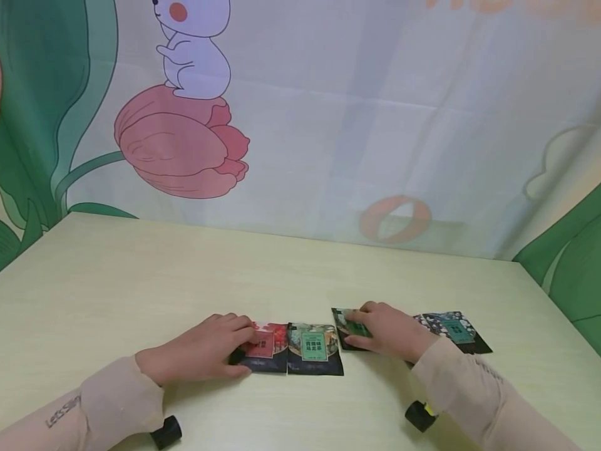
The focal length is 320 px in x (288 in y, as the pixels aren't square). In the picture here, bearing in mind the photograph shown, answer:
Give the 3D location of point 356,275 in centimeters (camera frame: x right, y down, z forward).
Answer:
(10.9, 10.8, 63.1)

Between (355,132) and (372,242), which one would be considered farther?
(372,242)

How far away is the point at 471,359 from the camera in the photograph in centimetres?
36.0

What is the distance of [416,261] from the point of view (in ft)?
2.29

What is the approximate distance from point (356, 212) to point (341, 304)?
211 mm

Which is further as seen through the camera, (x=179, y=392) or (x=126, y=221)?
(x=126, y=221)

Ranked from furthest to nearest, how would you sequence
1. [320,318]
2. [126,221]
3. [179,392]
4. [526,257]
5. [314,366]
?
[526,257]
[126,221]
[320,318]
[314,366]
[179,392]

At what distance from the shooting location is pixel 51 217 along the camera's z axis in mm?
626

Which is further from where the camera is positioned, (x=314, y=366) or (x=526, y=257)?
(x=526, y=257)

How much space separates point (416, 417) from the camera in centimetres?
37.5

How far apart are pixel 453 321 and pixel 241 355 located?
364 mm

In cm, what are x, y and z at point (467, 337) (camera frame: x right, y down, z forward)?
(27.5, 20.5, 53.7)

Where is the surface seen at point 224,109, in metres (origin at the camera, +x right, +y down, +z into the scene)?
(-0.126, -0.214, 0.536)

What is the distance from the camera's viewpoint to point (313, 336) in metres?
0.49

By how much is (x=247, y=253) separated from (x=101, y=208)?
33.5 cm

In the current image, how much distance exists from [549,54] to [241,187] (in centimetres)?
55.4

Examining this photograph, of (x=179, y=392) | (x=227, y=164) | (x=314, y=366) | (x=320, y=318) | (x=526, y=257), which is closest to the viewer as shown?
(x=179, y=392)

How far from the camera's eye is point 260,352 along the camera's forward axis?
1.490 feet

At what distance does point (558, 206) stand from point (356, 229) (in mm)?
411

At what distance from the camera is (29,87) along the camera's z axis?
511 millimetres

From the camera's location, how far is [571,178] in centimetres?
62.7

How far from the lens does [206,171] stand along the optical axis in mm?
610

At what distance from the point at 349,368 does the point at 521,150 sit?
510mm
